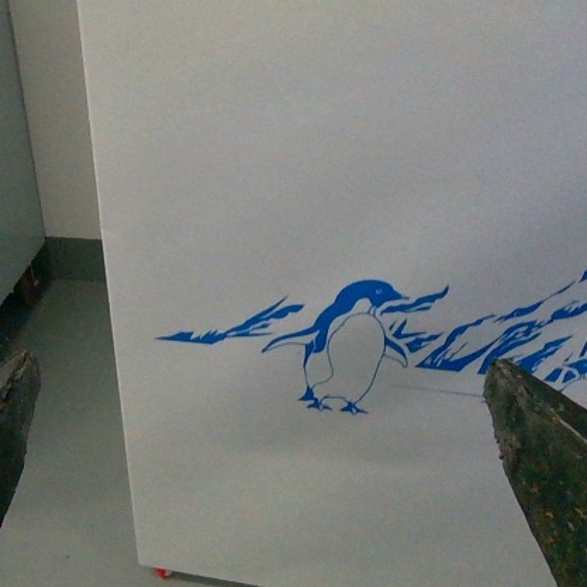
**Question:** left shift needed to align gripper with the penguin decal at pixel (344,348)? Yes or no?
**Answer:** No

**Question:** In the approach direction, what's the distance between the fingertips and the penguin decal at pixel (344,348) in metres?
**Answer:** 0.246

